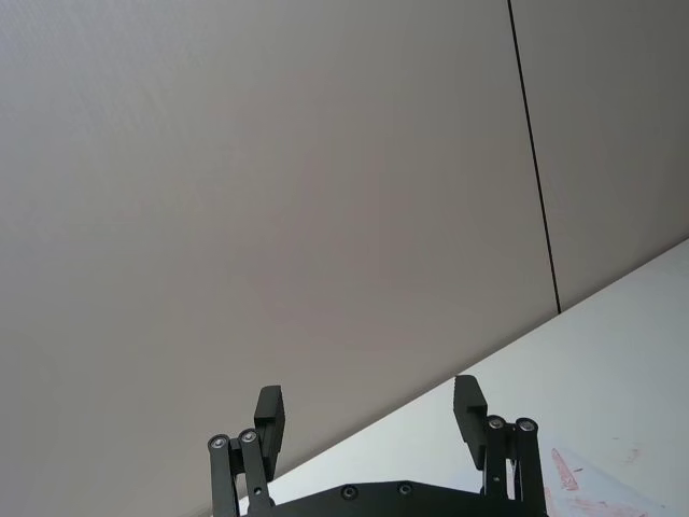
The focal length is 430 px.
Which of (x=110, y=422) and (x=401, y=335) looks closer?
(x=110, y=422)

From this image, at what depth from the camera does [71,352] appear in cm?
33.2

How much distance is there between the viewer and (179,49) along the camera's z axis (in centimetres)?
33.2

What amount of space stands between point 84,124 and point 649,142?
0.714 meters

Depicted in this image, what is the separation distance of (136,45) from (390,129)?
233 mm

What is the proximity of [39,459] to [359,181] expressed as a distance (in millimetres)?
359

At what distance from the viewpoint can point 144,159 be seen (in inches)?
13.13

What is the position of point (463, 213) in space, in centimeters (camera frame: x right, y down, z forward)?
(13.7, -5.3, 48.2)

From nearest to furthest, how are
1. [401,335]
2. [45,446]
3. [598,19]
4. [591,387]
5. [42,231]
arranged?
[42,231] → [45,446] → [591,387] → [401,335] → [598,19]

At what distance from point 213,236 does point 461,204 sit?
10.76 inches

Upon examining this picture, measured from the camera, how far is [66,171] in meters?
0.312

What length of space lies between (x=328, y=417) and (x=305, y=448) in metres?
0.039

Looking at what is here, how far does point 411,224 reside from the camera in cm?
45.3

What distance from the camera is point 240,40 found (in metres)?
0.351

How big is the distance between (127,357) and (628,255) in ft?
2.227

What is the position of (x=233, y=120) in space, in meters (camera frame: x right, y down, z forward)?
(-0.094, -0.119, 0.358)

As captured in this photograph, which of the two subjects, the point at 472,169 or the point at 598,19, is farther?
the point at 598,19

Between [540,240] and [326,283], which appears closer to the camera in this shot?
[326,283]

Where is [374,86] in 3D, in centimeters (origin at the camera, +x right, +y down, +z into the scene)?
(3.0, -16.9, 41.0)

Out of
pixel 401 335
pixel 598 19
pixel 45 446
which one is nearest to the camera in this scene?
pixel 45 446

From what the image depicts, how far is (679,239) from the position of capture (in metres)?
0.690

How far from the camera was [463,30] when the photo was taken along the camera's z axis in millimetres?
446

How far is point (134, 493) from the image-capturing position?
37.0 cm
